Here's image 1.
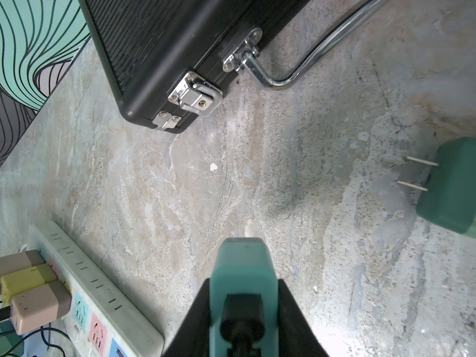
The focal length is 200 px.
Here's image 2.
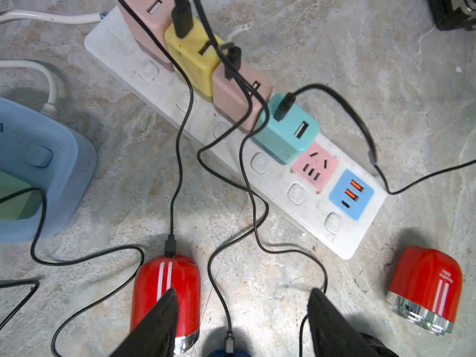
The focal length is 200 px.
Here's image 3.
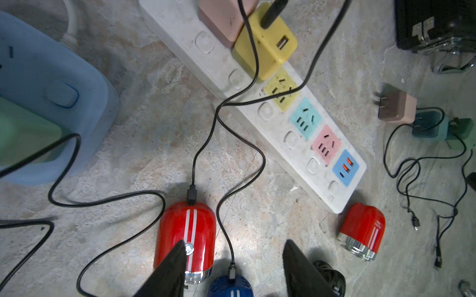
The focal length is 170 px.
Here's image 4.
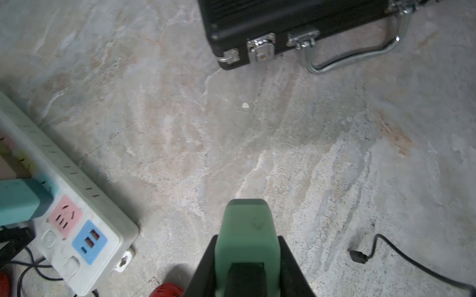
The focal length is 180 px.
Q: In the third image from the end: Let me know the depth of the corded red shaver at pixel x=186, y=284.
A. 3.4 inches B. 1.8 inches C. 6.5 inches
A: C.
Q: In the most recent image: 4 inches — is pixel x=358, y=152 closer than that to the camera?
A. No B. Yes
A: A.
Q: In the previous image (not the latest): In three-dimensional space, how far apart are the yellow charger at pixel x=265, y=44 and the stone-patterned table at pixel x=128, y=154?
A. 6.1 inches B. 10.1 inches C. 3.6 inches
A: A.
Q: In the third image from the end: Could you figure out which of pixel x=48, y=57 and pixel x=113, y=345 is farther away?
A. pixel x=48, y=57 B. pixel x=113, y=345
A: A.
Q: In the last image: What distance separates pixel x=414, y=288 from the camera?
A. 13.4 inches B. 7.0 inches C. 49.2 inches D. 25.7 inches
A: B.
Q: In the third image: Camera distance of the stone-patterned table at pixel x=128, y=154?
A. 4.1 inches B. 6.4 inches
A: B.
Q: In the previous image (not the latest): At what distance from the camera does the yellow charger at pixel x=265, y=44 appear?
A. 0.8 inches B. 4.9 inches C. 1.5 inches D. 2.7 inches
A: B.
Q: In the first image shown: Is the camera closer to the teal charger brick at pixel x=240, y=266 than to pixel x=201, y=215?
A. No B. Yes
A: B.
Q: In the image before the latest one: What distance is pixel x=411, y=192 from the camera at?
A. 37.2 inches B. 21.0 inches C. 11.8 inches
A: C.
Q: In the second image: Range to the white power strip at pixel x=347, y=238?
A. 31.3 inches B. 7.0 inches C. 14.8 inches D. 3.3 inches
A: B.
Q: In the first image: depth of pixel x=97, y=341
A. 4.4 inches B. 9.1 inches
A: B.
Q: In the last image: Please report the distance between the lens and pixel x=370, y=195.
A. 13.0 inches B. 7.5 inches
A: B.
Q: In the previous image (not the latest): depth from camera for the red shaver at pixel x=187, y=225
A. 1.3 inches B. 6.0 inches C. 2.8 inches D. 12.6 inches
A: B.
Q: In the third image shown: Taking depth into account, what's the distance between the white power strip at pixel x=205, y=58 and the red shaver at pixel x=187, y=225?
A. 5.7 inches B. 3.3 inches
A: A.
